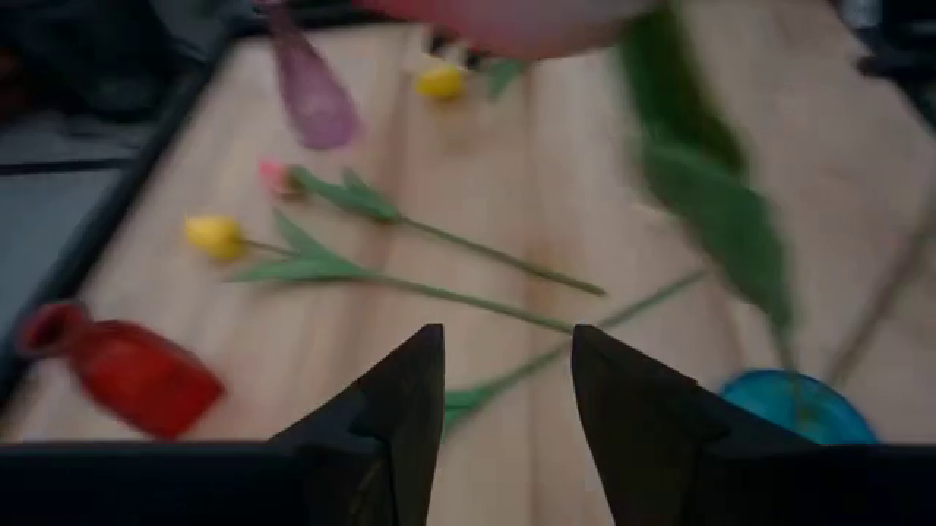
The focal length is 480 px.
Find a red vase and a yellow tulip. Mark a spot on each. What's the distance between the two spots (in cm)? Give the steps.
Red vase: pixel (141, 374), depth ≈ 28.7 cm
Yellow tulip: pixel (212, 231), depth ≈ 39.3 cm
Difference across the image ≈ 9.7 cm
Depth difference = 39.3 - 28.7 = 10.6 cm
Distance = √(difference across the image² + depth difference²) = √(9.7² + 10.6²) = 14.4 cm
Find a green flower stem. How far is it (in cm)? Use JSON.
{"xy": [495, 254], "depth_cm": 37.8}
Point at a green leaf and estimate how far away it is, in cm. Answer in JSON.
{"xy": [465, 401], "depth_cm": 31.1}
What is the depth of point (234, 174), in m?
0.48
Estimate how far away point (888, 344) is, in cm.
29.8
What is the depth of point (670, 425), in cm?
6.4
